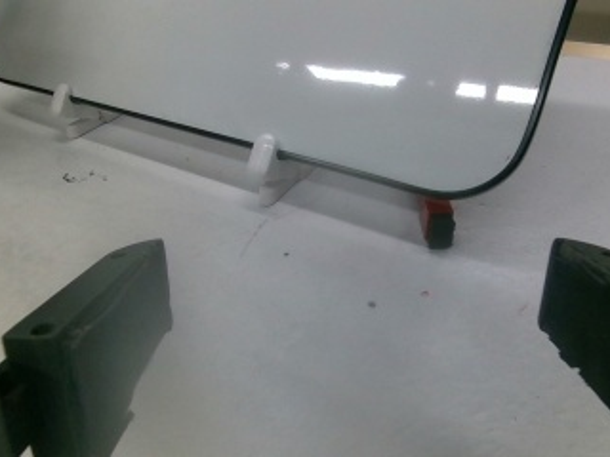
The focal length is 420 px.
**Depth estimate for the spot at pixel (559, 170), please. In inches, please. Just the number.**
8.4

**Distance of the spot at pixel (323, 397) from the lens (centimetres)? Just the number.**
13.9

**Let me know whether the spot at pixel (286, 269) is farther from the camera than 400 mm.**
no

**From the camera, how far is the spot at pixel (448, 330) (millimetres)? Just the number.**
153

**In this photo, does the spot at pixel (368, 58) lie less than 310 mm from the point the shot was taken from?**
yes

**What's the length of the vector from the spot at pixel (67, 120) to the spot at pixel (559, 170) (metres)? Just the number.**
0.324

